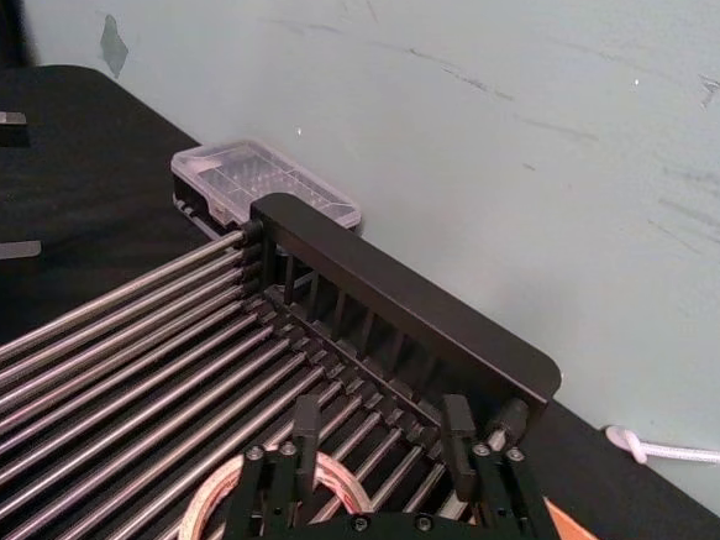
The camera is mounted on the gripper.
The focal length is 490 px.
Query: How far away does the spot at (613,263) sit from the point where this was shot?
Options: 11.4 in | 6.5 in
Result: 11.4 in
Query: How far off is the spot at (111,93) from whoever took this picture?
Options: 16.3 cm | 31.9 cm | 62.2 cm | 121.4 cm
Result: 62.2 cm
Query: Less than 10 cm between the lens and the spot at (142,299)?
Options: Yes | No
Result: No
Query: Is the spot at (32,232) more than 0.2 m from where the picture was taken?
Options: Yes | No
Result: Yes
